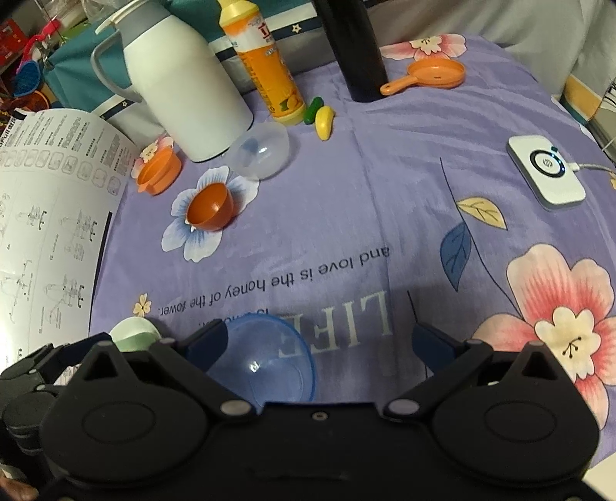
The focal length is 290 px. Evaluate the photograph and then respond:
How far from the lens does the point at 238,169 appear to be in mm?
407

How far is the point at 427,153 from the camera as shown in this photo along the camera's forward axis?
29.8 cm

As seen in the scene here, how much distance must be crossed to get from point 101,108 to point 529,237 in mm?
887

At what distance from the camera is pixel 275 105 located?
0.382 metres

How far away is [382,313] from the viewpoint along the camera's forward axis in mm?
230

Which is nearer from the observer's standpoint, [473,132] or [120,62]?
[473,132]

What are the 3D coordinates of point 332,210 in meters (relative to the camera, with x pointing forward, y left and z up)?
(0.305, -0.015, 0.047)

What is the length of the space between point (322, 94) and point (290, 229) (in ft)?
0.925

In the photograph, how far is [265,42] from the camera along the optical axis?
0.300m

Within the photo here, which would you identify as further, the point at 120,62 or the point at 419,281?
the point at 120,62

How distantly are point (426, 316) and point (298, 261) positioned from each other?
13.7 cm

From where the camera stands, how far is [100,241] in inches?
18.21

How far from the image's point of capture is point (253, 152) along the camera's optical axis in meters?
0.410

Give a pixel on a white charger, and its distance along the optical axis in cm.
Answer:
(547, 172), 21.1 cm

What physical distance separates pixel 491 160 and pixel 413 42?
319 millimetres

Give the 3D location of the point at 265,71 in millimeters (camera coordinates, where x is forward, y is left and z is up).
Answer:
(332, 73, 252)

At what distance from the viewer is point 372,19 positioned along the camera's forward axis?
1.151ft

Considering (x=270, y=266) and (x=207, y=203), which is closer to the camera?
(x=270, y=266)
